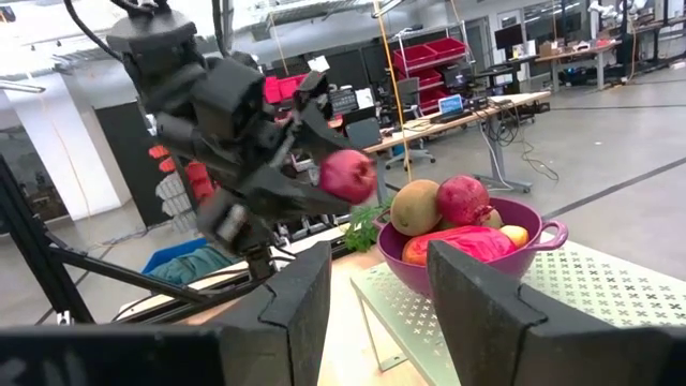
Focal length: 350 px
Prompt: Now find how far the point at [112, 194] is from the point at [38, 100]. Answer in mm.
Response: 1443 mm.

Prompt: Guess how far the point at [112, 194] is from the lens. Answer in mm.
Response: 4769 mm.

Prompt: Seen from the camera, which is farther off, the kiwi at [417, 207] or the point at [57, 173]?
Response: The point at [57, 173].

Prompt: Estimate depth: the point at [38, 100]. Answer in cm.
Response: 439.4 cm.

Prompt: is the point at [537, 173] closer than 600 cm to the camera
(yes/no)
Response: Yes.

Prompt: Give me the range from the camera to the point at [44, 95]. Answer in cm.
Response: 441.4 cm.

